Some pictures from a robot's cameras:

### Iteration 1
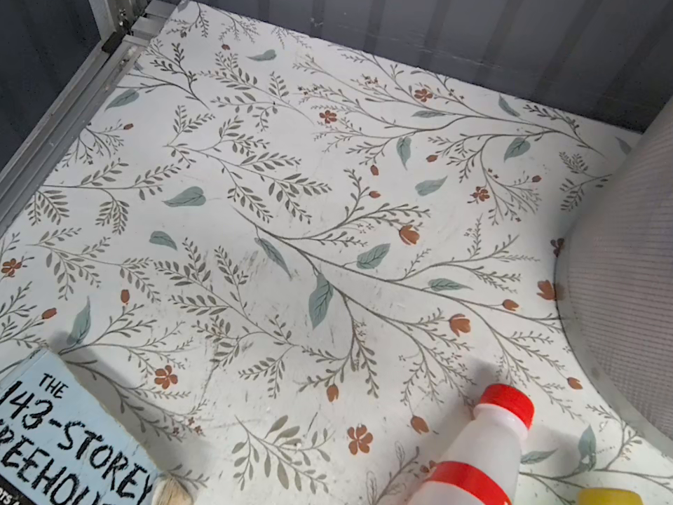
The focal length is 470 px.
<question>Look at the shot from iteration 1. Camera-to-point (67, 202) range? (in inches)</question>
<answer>13.6</answer>

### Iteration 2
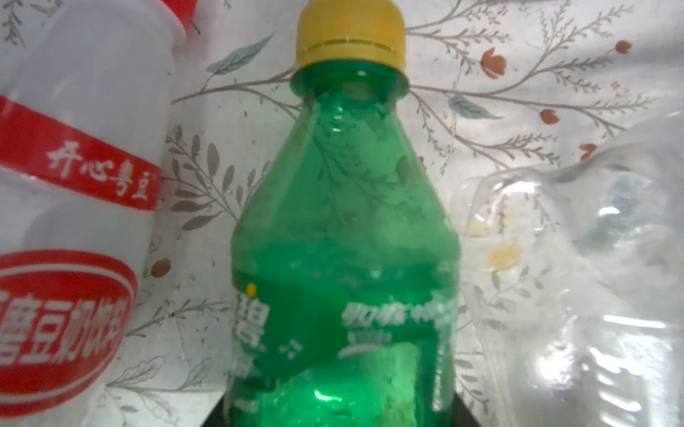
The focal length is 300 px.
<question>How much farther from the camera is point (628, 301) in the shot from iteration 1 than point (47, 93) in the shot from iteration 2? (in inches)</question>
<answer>8.6</answer>
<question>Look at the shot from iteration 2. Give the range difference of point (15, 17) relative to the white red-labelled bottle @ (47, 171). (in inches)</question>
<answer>1.5</answer>

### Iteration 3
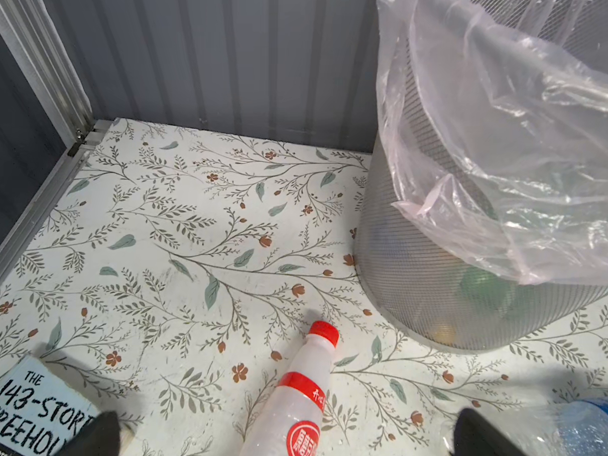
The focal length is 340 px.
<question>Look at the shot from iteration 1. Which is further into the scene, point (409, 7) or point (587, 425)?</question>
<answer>point (409, 7)</answer>

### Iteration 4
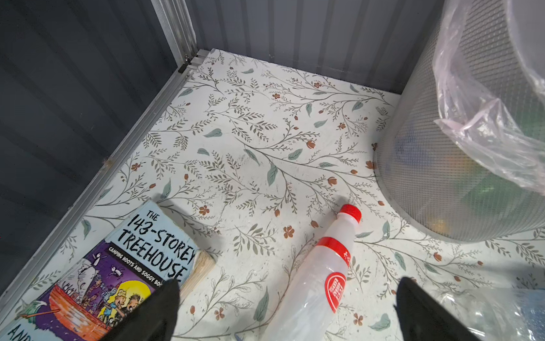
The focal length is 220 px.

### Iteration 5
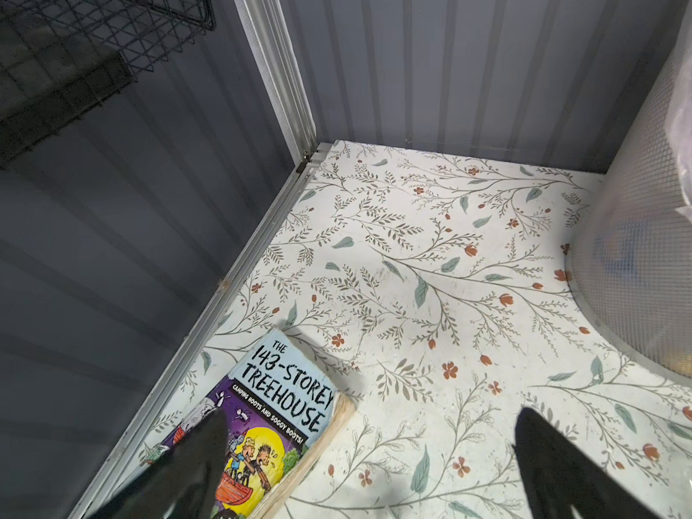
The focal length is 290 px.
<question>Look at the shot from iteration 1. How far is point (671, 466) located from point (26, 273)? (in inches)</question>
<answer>17.3</answer>
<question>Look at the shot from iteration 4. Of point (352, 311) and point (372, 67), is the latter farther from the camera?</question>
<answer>yep</answer>
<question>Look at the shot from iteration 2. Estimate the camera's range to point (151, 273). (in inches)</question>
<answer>4.5</answer>
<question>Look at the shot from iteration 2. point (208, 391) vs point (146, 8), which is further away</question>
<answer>point (208, 391)</answer>
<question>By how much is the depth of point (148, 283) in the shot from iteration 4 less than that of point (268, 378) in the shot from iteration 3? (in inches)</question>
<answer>2.6</answer>
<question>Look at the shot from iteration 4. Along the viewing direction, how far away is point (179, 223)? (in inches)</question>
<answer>12.8</answer>
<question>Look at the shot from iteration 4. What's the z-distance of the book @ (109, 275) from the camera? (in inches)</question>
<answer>10.8</answer>
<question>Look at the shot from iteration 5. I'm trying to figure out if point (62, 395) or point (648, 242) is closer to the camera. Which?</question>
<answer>point (648, 242)</answer>
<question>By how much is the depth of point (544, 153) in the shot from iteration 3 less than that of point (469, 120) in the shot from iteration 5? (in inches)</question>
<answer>11.6</answer>
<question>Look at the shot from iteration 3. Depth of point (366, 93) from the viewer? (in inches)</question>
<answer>19.2</answer>
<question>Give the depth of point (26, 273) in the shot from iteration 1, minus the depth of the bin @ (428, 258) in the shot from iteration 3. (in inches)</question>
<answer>1.8</answer>
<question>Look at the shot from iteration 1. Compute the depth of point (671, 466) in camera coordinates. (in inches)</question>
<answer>12.2</answer>
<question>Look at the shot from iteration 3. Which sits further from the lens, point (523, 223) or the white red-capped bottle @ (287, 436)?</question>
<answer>white red-capped bottle @ (287, 436)</answer>
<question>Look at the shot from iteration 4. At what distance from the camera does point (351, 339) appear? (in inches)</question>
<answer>10.1</answer>
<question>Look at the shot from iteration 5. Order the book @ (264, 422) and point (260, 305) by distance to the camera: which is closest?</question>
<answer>book @ (264, 422)</answer>
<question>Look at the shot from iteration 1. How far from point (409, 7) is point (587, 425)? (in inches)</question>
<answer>14.0</answer>
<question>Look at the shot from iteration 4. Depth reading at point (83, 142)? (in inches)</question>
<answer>15.1</answer>
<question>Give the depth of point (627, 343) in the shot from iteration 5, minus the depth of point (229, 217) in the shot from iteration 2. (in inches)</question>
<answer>5.7</answer>
